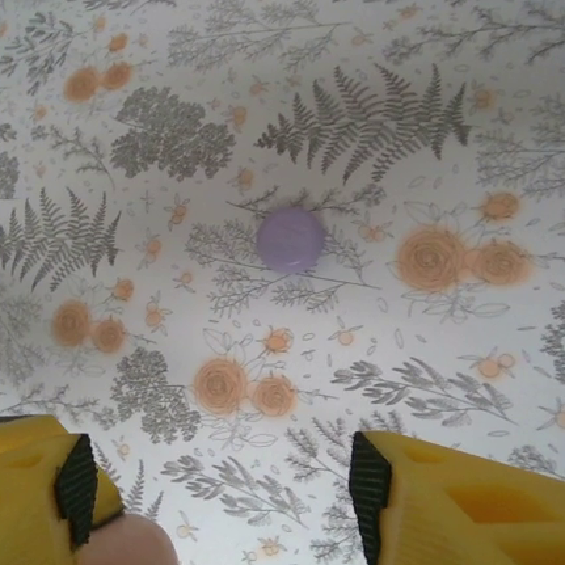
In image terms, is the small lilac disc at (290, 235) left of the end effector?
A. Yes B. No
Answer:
B. No
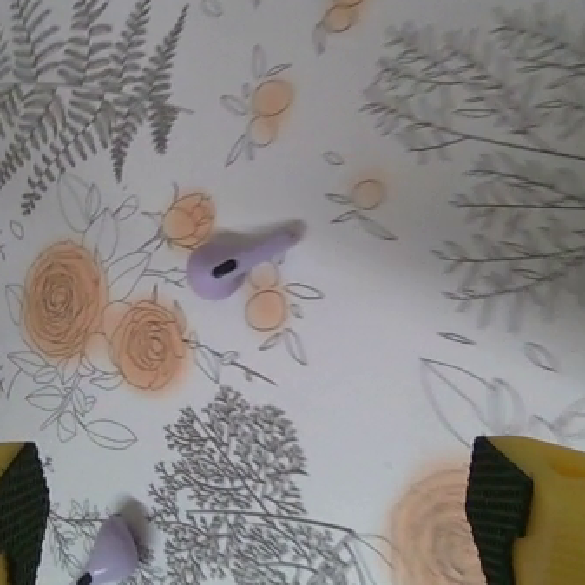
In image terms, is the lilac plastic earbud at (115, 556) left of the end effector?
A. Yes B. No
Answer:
A. Yes
